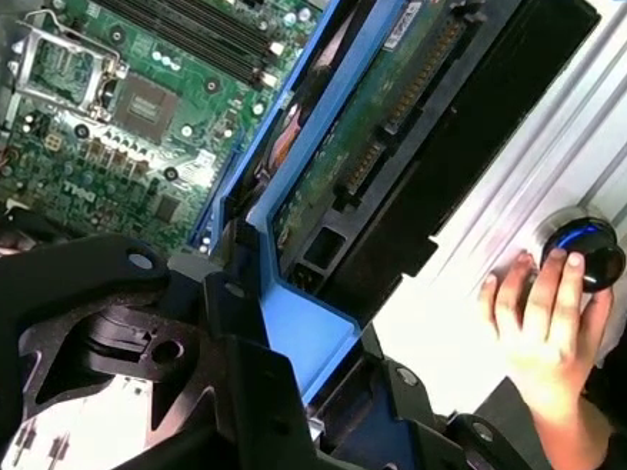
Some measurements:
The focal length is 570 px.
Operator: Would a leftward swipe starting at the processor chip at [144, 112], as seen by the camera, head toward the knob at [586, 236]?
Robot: No
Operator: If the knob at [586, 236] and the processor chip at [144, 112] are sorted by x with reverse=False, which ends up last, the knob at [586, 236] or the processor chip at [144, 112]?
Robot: The knob
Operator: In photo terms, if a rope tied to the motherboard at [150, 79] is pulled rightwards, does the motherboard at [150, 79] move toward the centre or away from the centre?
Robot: Toward the centre
